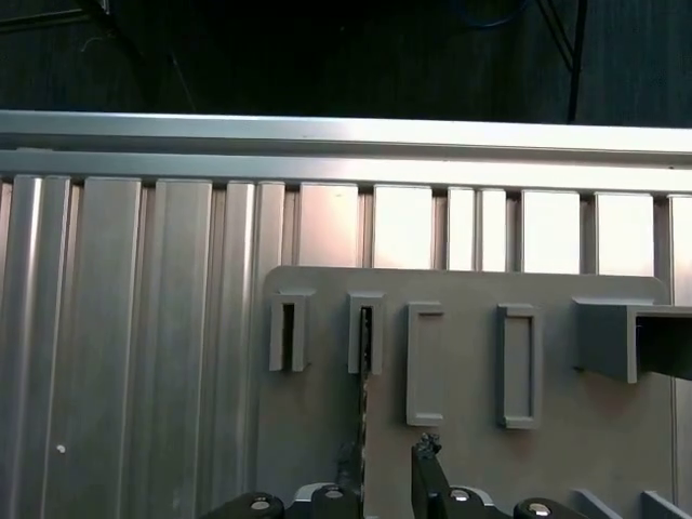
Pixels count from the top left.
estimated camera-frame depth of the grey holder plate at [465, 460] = 21.5 cm
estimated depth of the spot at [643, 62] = 101.5 cm
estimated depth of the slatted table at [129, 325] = 22.5 cm
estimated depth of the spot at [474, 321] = 21.8 cm
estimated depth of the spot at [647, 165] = 23.2 cm
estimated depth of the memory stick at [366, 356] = 20.1 cm
